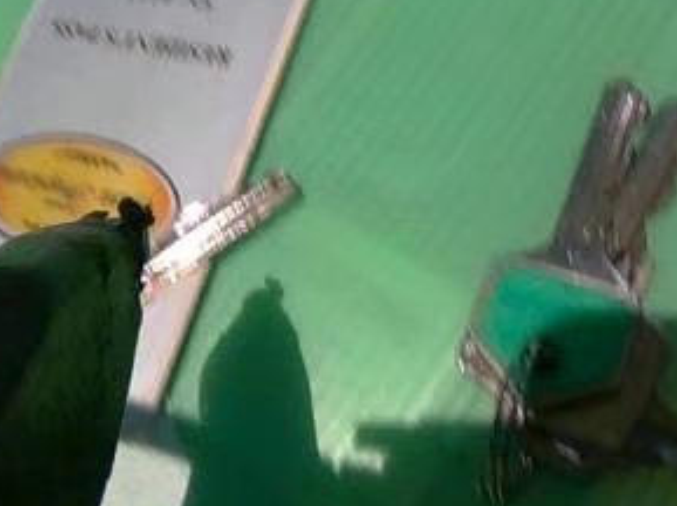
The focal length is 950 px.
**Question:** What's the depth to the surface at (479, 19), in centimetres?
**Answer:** Looks like 14.8 centimetres.

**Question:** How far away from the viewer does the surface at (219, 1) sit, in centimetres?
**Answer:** I'd say 15.8 centimetres.

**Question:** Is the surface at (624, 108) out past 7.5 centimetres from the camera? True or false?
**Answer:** True

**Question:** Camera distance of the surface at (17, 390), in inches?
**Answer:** Roughly 2.7 inches from the viewpoint.

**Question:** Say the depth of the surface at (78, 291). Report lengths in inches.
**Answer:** I'd say 3.3 inches.

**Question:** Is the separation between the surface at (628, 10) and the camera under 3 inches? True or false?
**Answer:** False

